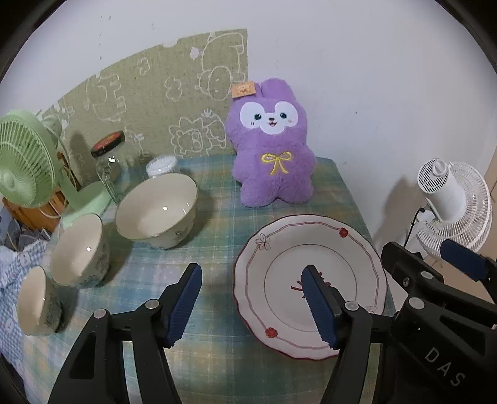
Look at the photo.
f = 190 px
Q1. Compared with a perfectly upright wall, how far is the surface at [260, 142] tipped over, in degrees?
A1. 35°

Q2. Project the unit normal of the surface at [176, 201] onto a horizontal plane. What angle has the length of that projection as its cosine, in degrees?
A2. 41°

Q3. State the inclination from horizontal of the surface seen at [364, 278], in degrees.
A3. 46°

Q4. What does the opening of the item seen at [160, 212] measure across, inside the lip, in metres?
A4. 0.113m

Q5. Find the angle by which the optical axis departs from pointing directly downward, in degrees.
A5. 46°

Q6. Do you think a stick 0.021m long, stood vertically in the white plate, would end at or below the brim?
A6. yep

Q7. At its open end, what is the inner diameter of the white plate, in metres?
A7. 0.160m

